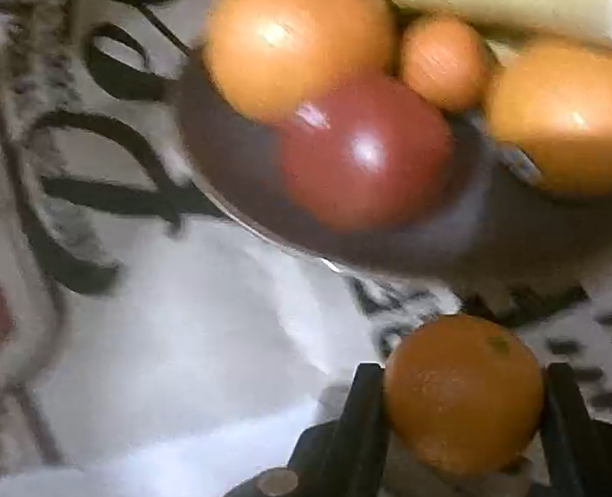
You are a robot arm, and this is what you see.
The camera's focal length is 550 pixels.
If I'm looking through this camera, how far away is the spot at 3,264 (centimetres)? 17.5 cm.
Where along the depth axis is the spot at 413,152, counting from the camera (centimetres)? 14.4 cm.
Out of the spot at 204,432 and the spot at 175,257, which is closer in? The spot at 204,432.
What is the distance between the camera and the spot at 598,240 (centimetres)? 15.1 cm.
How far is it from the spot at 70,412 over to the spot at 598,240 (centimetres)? 16.7 cm.
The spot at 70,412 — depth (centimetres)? 14.4 cm.
